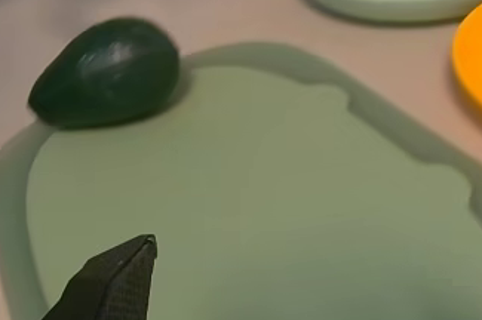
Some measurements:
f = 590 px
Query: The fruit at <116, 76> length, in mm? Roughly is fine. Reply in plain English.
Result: Approximately 86mm.
